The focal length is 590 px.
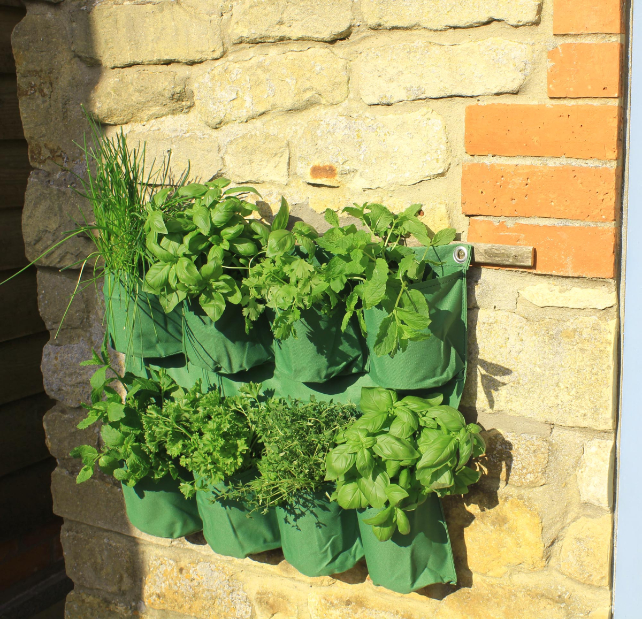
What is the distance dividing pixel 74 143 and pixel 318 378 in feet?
2.83

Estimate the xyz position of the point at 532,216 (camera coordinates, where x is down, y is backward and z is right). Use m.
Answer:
(-0.17, -1.09, 0.39)

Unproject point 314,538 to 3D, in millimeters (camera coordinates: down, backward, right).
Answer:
(476, -1218, -14)

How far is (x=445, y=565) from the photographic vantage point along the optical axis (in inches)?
48.3

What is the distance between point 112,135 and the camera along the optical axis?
143 cm

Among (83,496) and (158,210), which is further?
(83,496)

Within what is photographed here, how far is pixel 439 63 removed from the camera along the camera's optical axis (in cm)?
111

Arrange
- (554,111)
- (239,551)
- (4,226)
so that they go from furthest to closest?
1. (4,226)
2. (239,551)
3. (554,111)

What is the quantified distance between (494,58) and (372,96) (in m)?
0.24

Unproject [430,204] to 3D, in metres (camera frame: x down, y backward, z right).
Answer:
(-0.21, -1.18, 0.22)

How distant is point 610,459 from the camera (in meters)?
1.13

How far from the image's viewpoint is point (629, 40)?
105 centimetres

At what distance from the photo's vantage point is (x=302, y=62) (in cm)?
122

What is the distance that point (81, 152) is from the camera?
148 cm

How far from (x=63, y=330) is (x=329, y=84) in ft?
3.18

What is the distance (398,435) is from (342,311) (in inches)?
10.5

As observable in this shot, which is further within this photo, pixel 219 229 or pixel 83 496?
pixel 83 496

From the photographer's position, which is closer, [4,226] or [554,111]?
[554,111]

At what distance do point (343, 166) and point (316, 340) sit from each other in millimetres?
370

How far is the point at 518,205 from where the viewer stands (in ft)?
3.60

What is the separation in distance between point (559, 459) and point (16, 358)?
2338 millimetres

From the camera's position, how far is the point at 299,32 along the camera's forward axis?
3.97 ft

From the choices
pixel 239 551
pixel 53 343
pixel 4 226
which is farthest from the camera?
pixel 4 226
